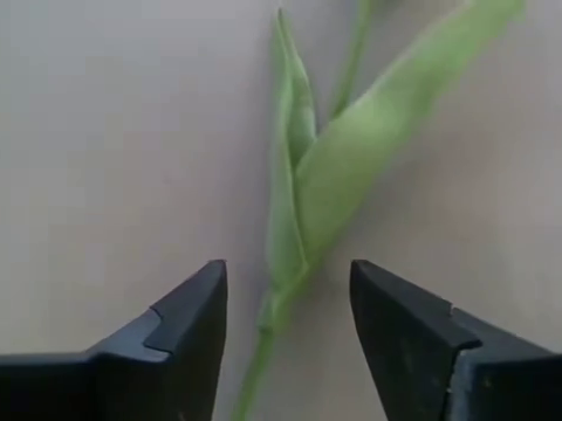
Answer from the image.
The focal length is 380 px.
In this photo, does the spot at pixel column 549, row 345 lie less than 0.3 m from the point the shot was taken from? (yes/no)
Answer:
yes
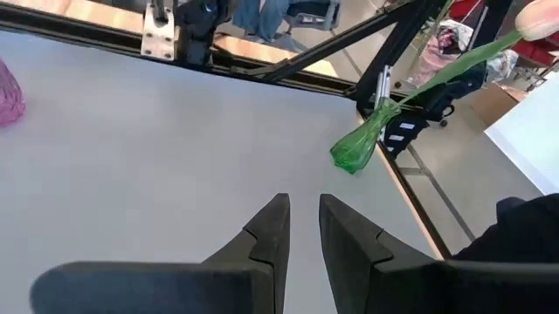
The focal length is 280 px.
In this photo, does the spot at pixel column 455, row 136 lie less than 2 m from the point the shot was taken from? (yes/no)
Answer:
no
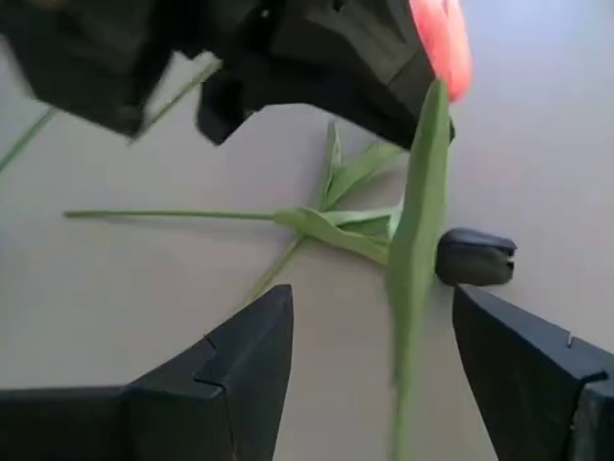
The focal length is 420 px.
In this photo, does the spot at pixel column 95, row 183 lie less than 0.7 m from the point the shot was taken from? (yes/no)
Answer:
yes
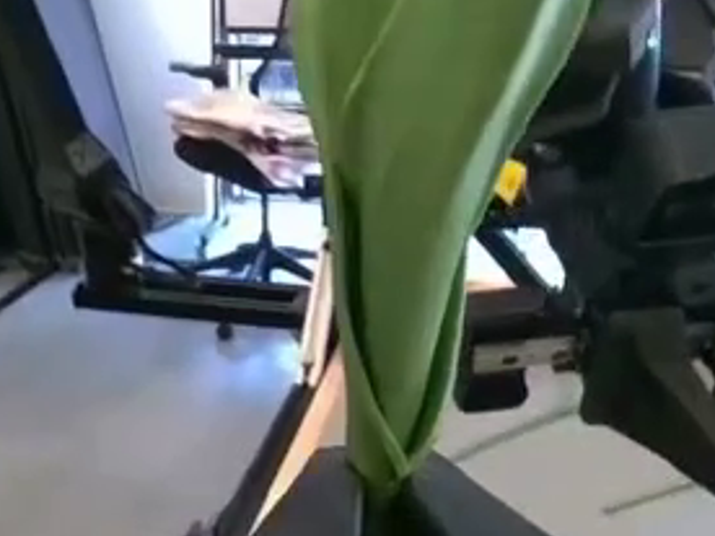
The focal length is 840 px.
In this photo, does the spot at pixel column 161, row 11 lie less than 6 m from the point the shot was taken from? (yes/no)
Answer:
yes
